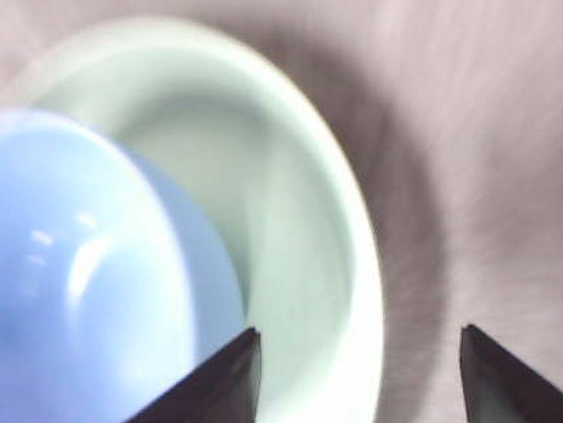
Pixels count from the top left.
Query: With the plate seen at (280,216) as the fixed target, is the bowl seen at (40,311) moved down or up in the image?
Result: Up.
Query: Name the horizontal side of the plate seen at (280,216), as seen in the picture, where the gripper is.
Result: Right.
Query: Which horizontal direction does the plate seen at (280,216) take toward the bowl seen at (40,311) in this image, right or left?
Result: Left.
